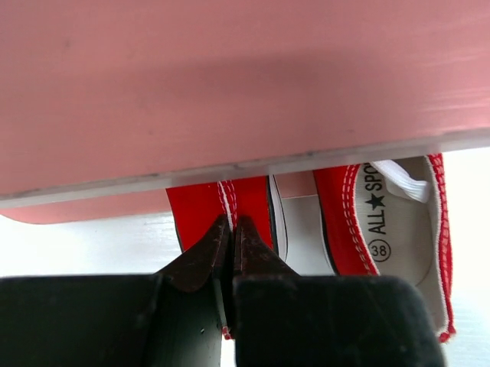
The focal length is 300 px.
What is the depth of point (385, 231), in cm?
16.9
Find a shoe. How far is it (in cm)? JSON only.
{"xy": [385, 223], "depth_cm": 16.9}
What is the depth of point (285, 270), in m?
0.08
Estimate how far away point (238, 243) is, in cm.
10.5
